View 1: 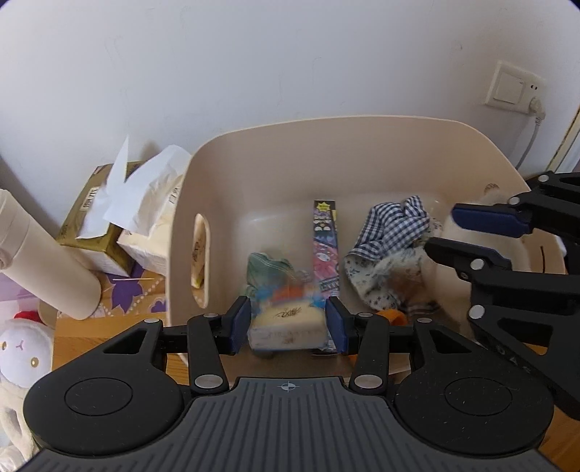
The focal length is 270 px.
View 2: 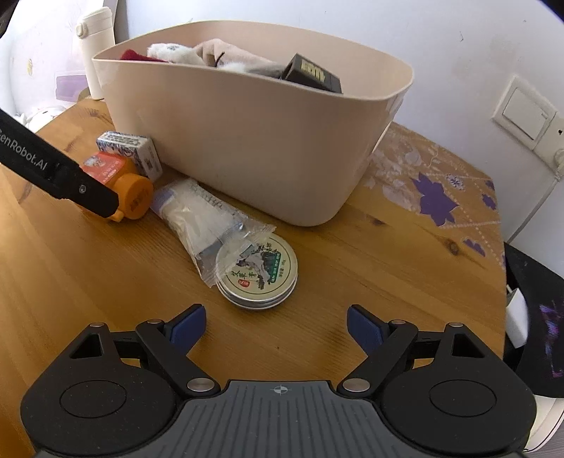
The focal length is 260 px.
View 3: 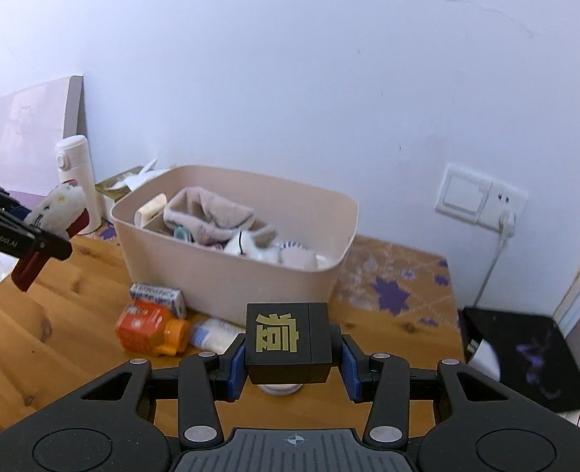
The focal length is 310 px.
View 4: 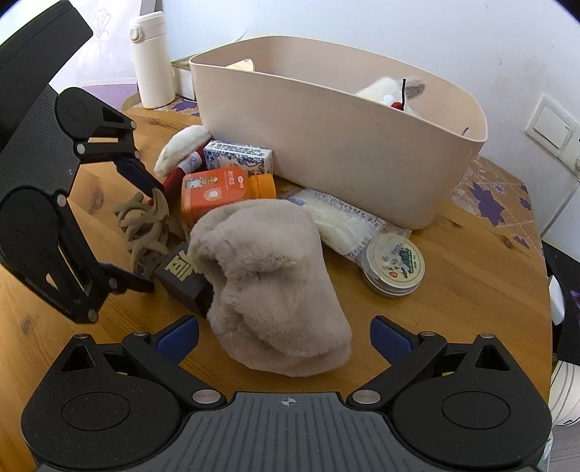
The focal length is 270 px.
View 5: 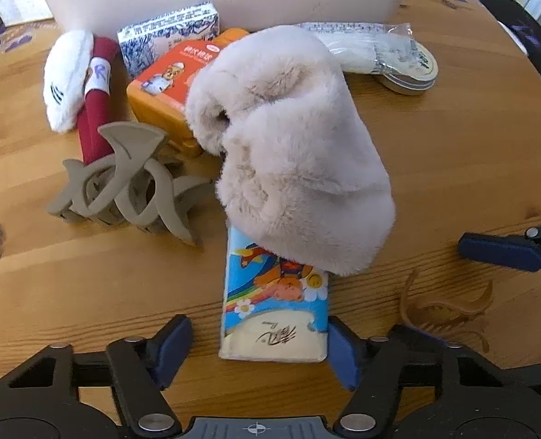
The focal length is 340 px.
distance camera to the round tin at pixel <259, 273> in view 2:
16 cm.
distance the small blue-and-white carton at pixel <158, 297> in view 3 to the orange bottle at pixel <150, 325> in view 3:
4 cm.
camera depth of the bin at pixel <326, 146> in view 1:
24 cm.
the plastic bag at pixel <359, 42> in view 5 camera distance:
21 cm.
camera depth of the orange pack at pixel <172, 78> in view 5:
17 cm.
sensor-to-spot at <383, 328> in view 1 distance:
9 cm.
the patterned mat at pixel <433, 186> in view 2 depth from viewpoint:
27 cm.
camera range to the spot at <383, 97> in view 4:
17 cm.
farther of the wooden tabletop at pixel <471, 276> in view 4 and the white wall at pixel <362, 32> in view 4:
The white wall.
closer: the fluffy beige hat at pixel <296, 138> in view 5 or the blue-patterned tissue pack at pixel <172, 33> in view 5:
The fluffy beige hat.
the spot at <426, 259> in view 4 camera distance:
23 cm.
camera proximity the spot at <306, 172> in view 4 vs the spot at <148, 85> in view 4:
The spot at <306, 172> in view 4.
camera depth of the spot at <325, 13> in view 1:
22 cm.
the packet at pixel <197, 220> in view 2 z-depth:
17 cm.
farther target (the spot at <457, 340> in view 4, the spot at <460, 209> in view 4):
The spot at <460, 209> in view 4.
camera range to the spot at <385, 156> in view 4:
19 cm.
